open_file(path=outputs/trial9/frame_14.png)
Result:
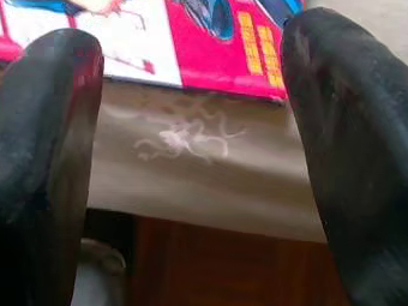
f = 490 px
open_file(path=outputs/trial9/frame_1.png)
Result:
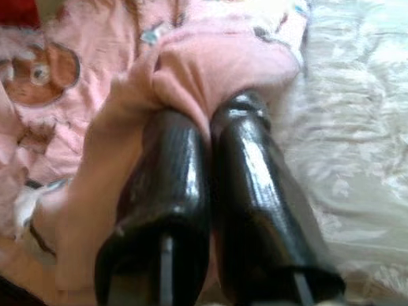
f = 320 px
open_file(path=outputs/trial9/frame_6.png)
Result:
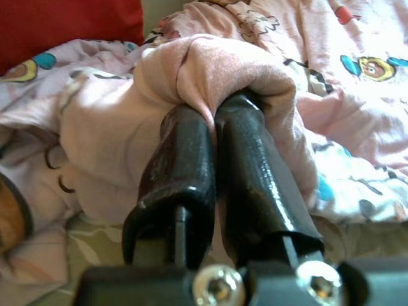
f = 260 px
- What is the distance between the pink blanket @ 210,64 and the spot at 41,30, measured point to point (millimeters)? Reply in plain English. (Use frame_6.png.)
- As the crow flies, the pink blanket @ 210,64 to the spot at 41,30 is 490 millimeters.
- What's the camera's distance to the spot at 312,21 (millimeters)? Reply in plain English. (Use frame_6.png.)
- Looking through the camera, the spot at 312,21 is about 560 millimeters away.
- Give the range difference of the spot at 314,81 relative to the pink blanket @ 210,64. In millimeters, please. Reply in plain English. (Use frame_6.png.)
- The camera's distance to the spot at 314,81 is greater than its distance to the pink blanket @ 210,64 by 358 millimeters.
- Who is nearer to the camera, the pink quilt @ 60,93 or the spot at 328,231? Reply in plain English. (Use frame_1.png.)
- Out of the pink quilt @ 60,93 and the spot at 328,231, closest to the camera is the spot at 328,231.
